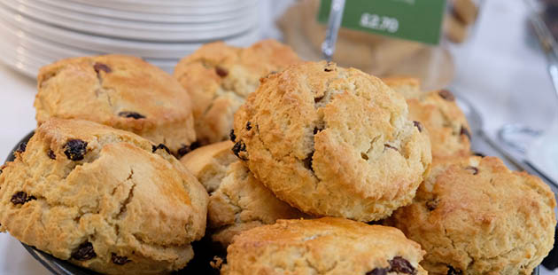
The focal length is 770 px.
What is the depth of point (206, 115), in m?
0.410
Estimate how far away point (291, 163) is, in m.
0.320
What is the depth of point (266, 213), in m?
0.335
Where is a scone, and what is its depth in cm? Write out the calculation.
Position in the image: (332, 141)
Opposite edges: (240, 109), (424, 175)
Size in pixels = √((424 - 240)² + (175 - 109)²) = 195 px
True size ≈ 8.2 cm
Depth = focal length · true size / size in pixels = 770 · 8.2 / 195 = 32.4 cm
